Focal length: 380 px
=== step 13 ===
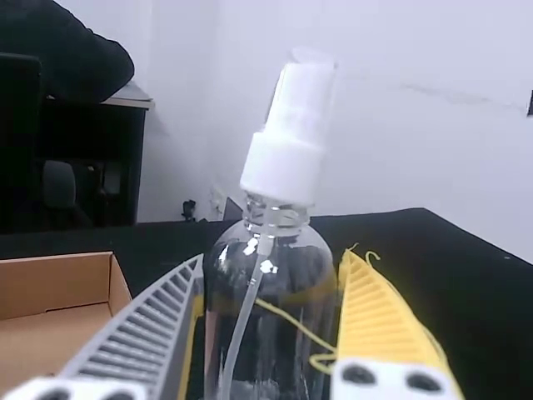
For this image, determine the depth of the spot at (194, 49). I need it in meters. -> The camera depth at the spot at (194, 49) is 1.560 m.
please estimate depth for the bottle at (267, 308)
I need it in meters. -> The distance between the lens and the bottle at (267, 308) is 0.112 m.
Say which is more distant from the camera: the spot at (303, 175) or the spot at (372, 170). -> As for the spot at (303, 175) and the spot at (372, 170), the farther away is the spot at (372, 170).
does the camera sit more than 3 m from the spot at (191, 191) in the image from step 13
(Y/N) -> N
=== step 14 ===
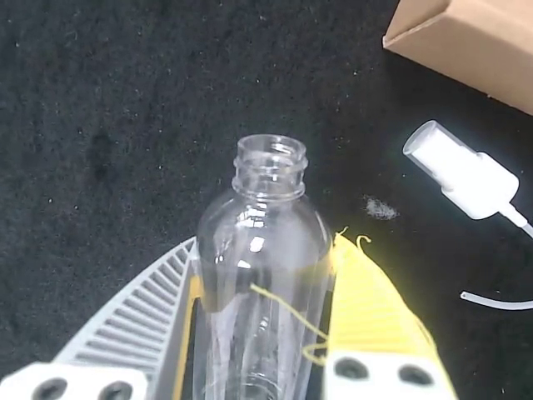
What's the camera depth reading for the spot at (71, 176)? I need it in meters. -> The camera depth at the spot at (71, 176) is 0.163 m.
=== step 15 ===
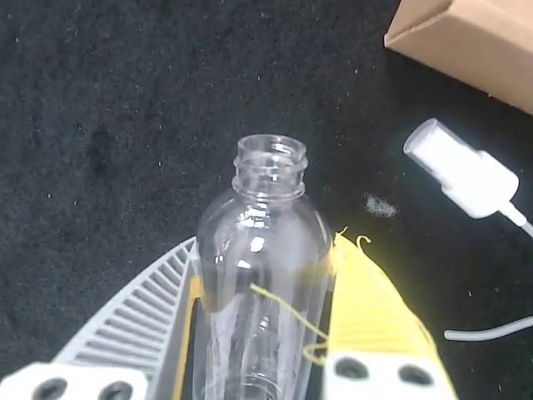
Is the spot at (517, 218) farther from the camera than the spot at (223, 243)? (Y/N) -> Y
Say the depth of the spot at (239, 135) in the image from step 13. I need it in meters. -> The range from the camera to the spot at (239, 135) in the image from step 13 is 1.433 m.
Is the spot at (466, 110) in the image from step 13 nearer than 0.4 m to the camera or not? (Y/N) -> N
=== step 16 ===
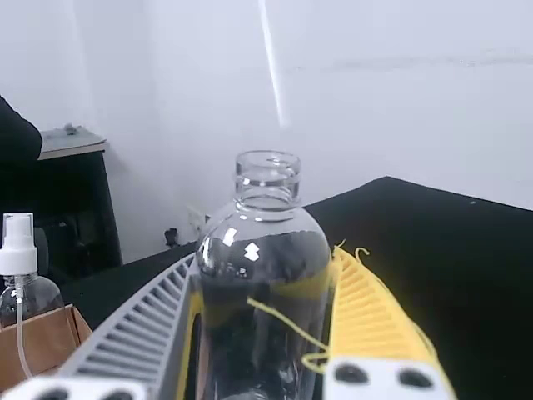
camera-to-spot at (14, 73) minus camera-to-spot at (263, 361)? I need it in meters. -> From the camera, the spot at (14, 73) is more distant than the spot at (263, 361) by 1.349 m.
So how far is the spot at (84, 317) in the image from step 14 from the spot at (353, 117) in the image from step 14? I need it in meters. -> The vector from the spot at (84, 317) in the image from step 14 to the spot at (353, 117) in the image from step 14 has a length of 0.149 m.
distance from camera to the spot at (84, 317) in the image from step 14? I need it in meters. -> The z-distance from the camera to the spot at (84, 317) in the image from step 14 is 0.173 m.
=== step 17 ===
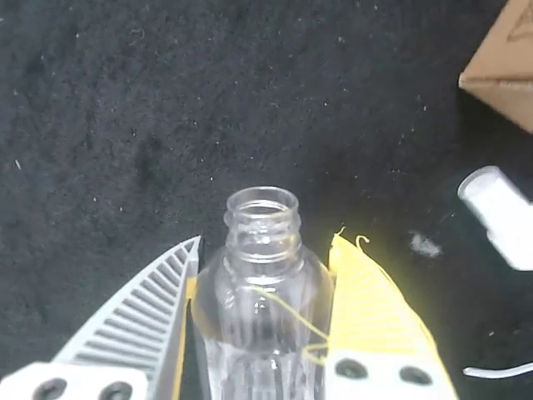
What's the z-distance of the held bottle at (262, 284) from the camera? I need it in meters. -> The held bottle at (262, 284) is at a depth of 0.107 m.
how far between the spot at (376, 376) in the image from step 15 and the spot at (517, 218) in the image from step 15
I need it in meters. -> Between the spot at (376, 376) in the image from step 15 and the spot at (517, 218) in the image from step 15, the distance is 0.122 m.
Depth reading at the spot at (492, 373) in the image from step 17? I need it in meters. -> Looking through the camera, the spot at (492, 373) in the image from step 17 is about 0.187 m away.
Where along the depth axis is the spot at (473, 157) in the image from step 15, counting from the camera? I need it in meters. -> The estimated depth of the spot at (473, 157) in the image from step 15 from the camera is 0.148 m.
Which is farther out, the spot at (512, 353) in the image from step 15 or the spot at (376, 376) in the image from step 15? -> Of the pair the spot at (512, 353) in the image from step 15 and the spot at (376, 376) in the image from step 15, the one farther out is the spot at (512, 353) in the image from step 15.
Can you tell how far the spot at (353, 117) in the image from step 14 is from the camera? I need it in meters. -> The distance from the camera to the spot at (353, 117) in the image from step 14 is 0.159 m.
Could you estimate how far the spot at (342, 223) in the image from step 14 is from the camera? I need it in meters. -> The spot at (342, 223) in the image from step 14 lies at roughly 0.166 m from the camera.
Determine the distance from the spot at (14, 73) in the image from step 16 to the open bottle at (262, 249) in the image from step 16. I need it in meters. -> The real-world distance between the spot at (14, 73) in the image from step 16 and the open bottle at (262, 249) in the image from step 16 is approximately 1.720 m.
